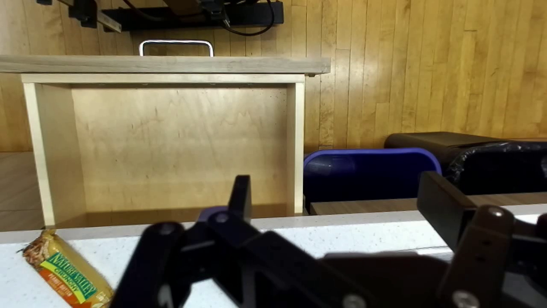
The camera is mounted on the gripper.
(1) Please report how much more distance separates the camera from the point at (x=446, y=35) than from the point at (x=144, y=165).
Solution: 73.1 centimeters
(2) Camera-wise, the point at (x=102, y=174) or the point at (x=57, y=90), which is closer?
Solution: the point at (x=57, y=90)
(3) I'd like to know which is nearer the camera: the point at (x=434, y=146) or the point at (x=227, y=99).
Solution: the point at (x=227, y=99)
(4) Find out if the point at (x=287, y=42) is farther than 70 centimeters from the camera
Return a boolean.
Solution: true
